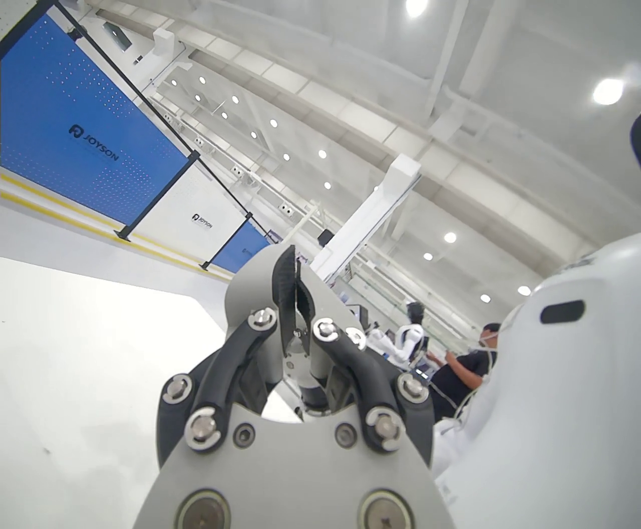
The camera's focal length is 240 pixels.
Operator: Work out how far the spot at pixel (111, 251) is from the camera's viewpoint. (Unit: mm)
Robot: 1925
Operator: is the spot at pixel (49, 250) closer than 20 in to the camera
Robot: No.
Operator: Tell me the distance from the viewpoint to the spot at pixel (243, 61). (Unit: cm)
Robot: 497.0
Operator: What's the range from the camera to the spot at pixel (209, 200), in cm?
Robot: 291.7
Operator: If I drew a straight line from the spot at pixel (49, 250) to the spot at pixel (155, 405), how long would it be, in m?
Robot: 1.622
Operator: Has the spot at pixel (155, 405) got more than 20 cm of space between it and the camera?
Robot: Yes.
